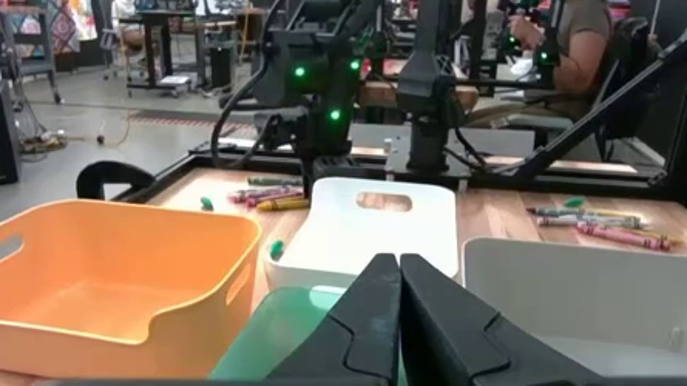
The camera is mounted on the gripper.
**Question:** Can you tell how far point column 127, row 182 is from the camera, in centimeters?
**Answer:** The depth is 66.2 cm.

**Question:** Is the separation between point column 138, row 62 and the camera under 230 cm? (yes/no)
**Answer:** No.

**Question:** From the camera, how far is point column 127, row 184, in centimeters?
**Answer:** That's 66.6 cm.

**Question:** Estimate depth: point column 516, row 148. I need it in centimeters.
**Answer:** Estimated at 167.0 cm.

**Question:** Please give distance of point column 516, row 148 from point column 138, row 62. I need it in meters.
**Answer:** That's roughly 5.069 m.

